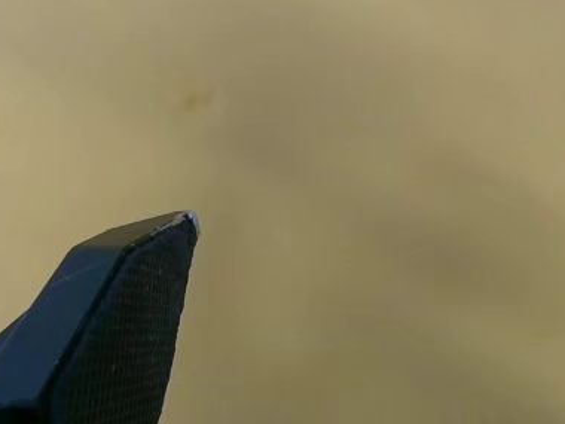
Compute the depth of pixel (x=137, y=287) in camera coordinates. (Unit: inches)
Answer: About 3.1 inches from the camera.
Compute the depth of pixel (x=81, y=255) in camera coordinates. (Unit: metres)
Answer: Maybe 0.076 metres.
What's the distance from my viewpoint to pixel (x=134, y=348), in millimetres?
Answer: 77 millimetres from the camera.
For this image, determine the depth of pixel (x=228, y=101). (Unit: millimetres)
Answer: Depth: 161 millimetres.
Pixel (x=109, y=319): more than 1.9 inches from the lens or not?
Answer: yes
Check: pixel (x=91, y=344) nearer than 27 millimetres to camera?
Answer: no
